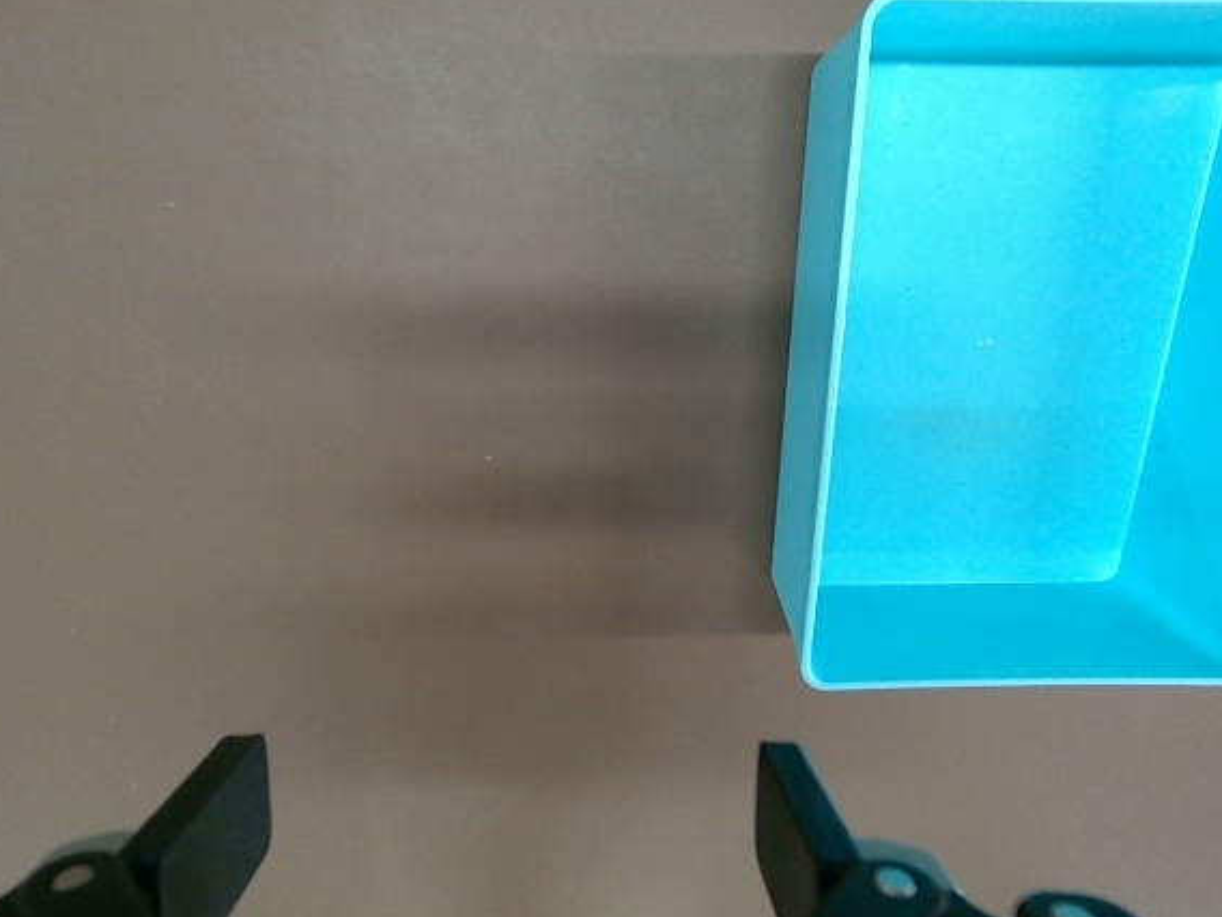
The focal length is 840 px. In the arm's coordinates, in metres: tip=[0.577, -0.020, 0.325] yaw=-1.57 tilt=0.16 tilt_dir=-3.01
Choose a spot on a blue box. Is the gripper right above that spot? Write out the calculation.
Blue box: at (1016, 504)
Where the gripper would land: (539, 408)
Gap right in the picture: about 0.291 m
Gap up in the picture: about -0.063 m
Picture right, in the arm's axes = (cos(yaw), sin(yaw)) = (cos(-1.57), sin(-1.57)) = (0.001, -1.000)
Picture up, in the arm's axes = (-sin(yaw), cos(yaw)) = (1.000, 0.001)
Move = gap right * picture right + gap up * picture up = 0.291 * (0.001, -1.000) + (-0.063) * (1.000, 0.001) = (-0.063, -0.291) m
New position = tip + move = (0.577, -0.020) + (-0.063, -0.291) = (0.514, -0.311) m
Distance to move = sqrt((-0.063)^2 + (-0.291)^2) = 0.298 m
Lined up (within 0.02 m)? 0.298 >= 0.02, so no
